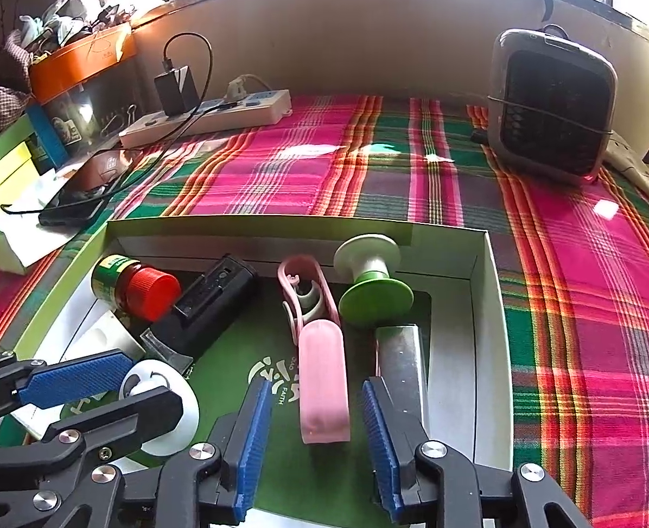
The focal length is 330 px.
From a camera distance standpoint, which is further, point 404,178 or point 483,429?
point 404,178

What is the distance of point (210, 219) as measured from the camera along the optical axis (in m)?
0.18

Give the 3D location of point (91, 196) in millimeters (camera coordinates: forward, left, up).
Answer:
(287, 243, 79)

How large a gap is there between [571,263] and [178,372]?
0.24 meters

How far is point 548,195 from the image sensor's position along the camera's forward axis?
23.3 cm

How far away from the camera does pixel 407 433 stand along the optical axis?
0.263 feet

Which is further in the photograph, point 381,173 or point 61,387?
point 381,173

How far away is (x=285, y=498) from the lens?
0.10 meters

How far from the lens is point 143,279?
159mm

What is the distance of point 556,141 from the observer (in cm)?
22.3

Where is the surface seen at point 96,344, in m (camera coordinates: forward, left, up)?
(0.139, 0.118, -0.038)

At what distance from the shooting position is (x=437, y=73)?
400 millimetres

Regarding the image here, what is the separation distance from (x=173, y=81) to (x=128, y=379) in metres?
0.40

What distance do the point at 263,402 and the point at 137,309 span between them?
9.8cm

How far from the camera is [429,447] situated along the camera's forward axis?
2.88 inches

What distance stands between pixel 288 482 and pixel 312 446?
0.02 meters

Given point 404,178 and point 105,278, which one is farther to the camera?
point 404,178
